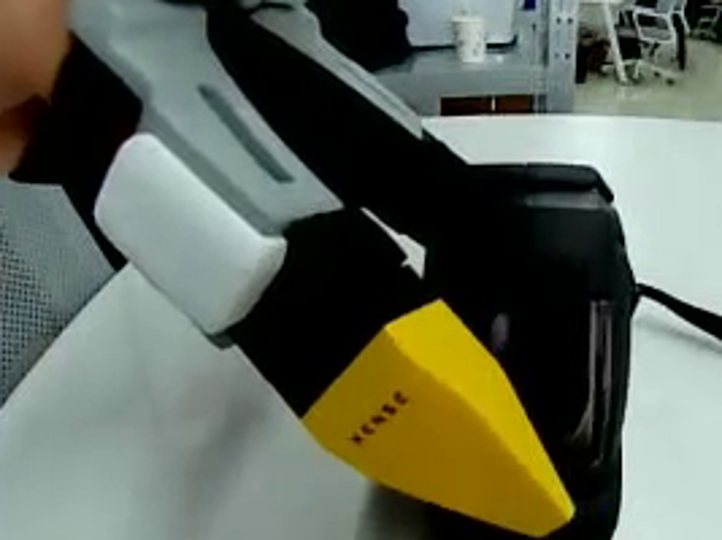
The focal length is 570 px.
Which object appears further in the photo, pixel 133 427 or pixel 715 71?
pixel 715 71

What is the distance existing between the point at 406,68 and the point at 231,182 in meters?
0.93

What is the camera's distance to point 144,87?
0.311 feet

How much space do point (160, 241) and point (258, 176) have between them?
0.067 ft

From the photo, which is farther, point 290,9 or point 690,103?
point 690,103

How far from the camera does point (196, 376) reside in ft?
0.72

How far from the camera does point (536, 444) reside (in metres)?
0.10

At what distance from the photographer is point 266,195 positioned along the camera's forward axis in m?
0.10

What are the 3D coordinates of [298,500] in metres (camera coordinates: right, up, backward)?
(-0.021, -0.066, -0.158)

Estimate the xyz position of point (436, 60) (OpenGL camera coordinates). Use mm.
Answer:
(122, 387, -1005)

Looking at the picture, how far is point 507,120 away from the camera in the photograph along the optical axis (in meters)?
0.47

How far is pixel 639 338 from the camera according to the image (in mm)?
195

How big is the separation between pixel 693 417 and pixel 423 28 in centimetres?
106.0

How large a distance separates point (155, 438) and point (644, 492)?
0.16m

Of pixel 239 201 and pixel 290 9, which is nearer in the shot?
pixel 239 201

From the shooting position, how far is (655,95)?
3386 millimetres

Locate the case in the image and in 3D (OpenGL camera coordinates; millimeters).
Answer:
(542, 306), at (33, -7, -100)

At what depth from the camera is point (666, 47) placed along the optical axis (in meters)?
3.71
